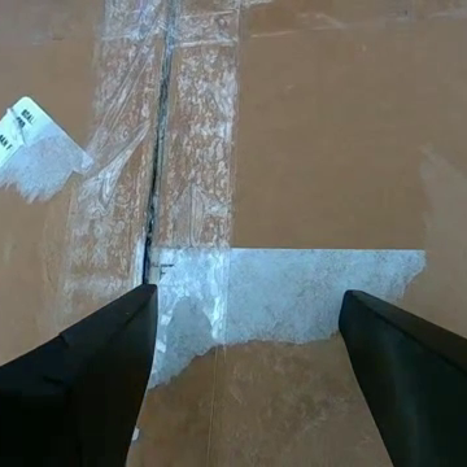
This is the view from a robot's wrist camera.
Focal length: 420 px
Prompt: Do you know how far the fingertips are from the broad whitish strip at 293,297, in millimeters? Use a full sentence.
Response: The gap between the jaw tips and the broad whitish strip at 293,297 is about 16mm.

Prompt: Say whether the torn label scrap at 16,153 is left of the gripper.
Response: yes

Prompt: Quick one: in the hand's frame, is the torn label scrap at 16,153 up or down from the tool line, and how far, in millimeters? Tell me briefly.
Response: Move the gripper 34mm up.

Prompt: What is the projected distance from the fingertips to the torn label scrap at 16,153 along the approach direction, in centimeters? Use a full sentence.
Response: Measured along the approach axis, the fingertips are short of the torn label scrap at 16,153 by 4.3cm.

